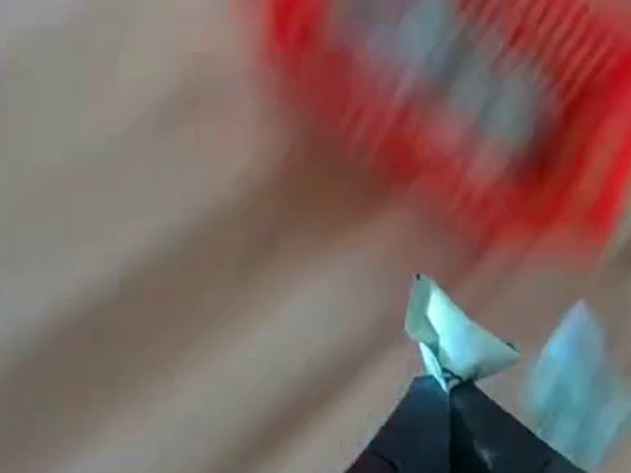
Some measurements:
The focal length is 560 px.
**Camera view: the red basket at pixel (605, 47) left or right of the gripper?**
To line up with the red basket at pixel (605, 47), the gripper must shift right.

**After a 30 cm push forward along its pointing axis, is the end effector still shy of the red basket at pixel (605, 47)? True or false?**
False.

